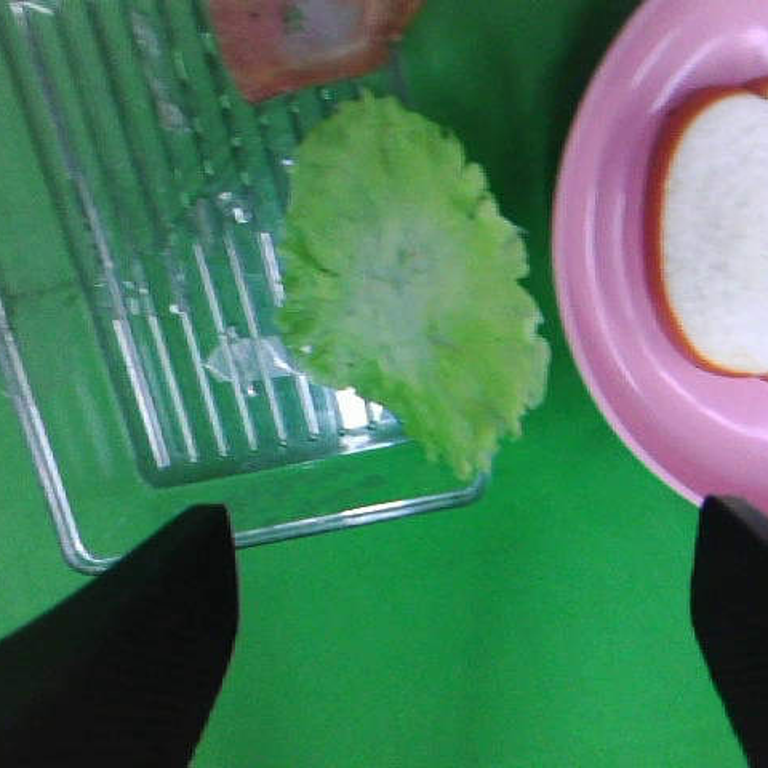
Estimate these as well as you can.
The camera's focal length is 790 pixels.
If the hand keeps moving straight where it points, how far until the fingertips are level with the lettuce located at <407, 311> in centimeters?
12.9
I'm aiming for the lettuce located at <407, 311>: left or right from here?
left
